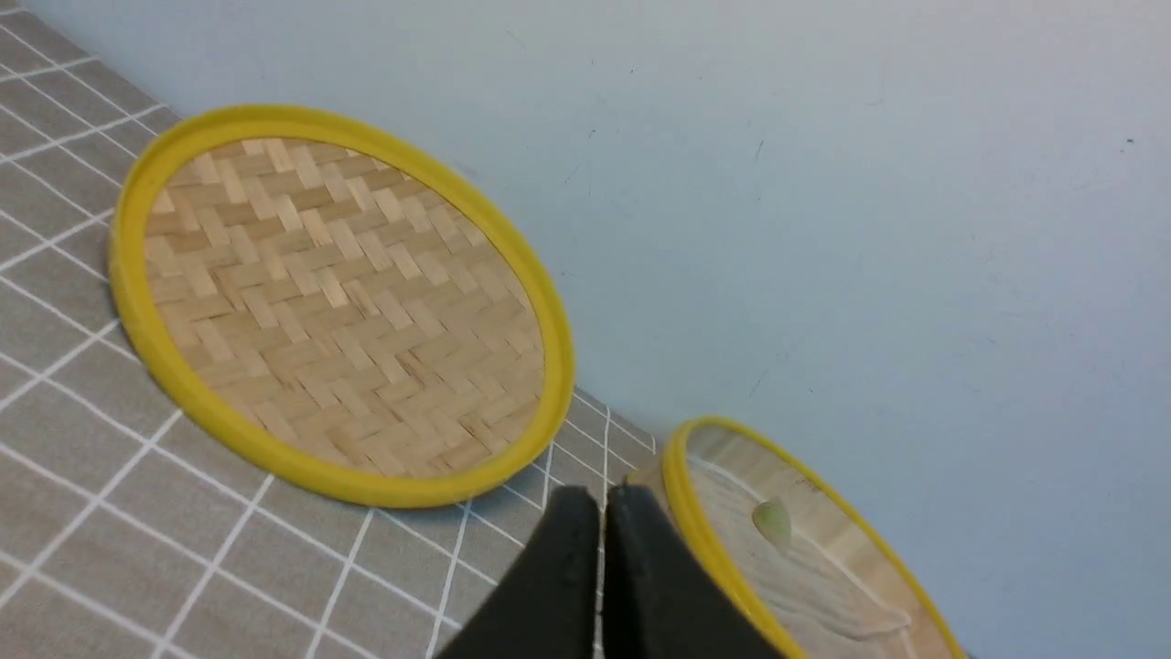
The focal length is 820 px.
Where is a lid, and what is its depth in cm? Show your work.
Location: (348, 312)
Edges: (125, 179), (554, 437)
Size in pixels = √((554 - 125)² + (437 - 179)²) = 501 px
Physical size ≈ 24.6 cm
Distance = focal length × physical size / size in pixels = 820 × 24.6 / 501 = 40.3 cm
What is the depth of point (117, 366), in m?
0.352
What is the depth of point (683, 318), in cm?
63.1
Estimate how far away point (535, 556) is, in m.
0.093
